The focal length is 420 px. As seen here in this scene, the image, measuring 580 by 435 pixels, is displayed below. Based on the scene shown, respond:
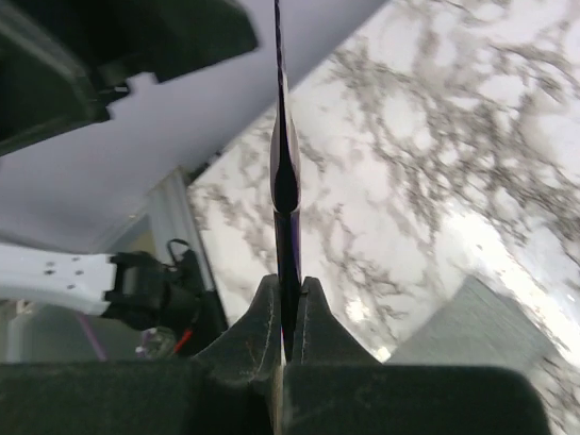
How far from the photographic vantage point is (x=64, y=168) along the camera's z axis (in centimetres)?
72.5

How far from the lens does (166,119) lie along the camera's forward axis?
717 mm

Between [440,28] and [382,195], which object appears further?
[440,28]

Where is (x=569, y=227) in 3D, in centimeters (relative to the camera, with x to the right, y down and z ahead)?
(26.3, 0.9, 37.6)

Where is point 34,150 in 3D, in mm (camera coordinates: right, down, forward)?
(-404, -106, 683)

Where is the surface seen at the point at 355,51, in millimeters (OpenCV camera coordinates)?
(101, -253, 640)

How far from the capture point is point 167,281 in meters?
0.579

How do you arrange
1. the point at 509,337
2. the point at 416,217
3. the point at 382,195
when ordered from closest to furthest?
the point at 509,337 → the point at 416,217 → the point at 382,195

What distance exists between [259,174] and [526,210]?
0.385 meters

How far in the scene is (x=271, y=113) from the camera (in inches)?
27.70

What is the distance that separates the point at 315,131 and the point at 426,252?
0.265 meters

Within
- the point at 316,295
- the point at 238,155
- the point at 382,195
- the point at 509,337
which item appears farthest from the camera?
the point at 238,155

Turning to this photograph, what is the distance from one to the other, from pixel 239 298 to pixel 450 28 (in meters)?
0.464

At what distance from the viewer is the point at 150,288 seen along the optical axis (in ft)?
1.734

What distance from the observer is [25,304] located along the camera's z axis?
0.939m

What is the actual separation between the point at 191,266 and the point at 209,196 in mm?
126

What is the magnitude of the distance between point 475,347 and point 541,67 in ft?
1.052

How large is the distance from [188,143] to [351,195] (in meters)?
0.360

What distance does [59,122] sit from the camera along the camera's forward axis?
122 millimetres

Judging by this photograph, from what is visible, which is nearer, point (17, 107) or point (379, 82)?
point (17, 107)

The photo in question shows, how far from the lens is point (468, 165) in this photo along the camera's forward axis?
46.0 centimetres

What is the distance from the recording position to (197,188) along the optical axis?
74.0 cm

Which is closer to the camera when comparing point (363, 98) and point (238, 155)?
point (363, 98)
